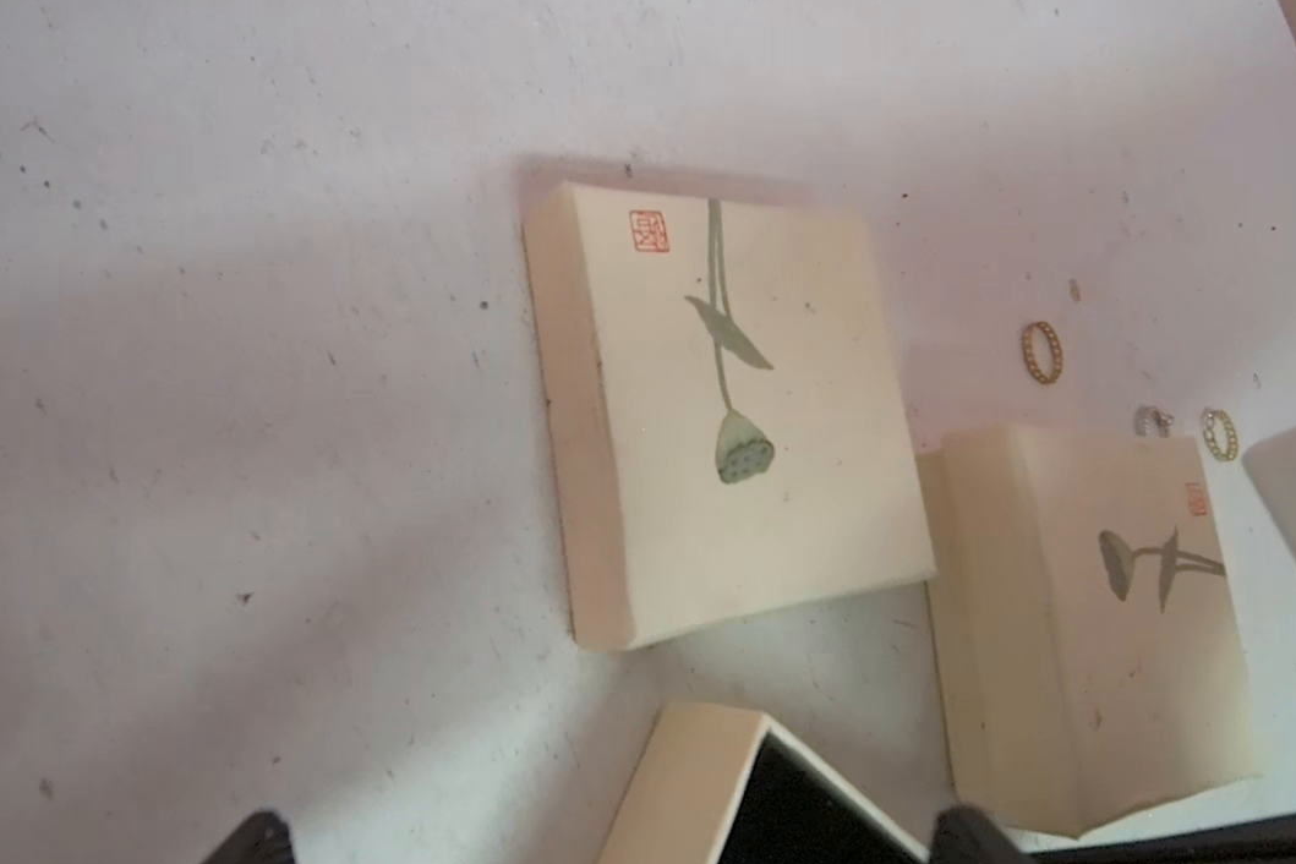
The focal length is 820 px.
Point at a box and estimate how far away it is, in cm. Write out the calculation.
Pixel: (742, 503)
Endpoints: (704, 200), (755, 613)
Size in pixels = sqrt((755 - 704)^2 + (613 - 200)^2) = 416 px
True size: about 8.4 cm
Distance from the camera = focal length * true size / size in pixels = 820 * 8.4 / 416 = 16.6 cm
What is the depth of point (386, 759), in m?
0.15
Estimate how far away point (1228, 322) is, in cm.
34.7
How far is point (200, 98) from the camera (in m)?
0.15
